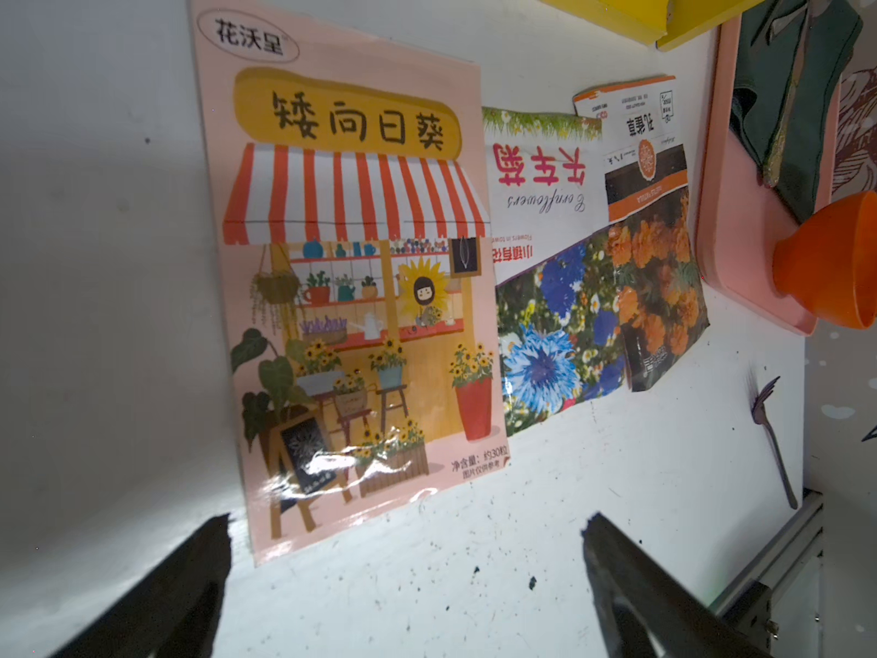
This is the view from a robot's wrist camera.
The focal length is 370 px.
### On which side should I place a label so it stays clear of the fork at <767, 391>, right or left?
left

### Would moving the gripper right in the camera's view bring it closer to the fork at <767, 391>?
yes

